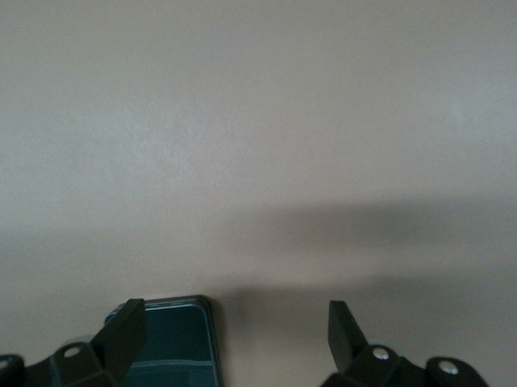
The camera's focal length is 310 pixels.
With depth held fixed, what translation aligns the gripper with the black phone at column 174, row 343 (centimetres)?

4.7 cm left, 4.6 cm down

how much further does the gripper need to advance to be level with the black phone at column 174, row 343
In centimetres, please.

~4.2 cm

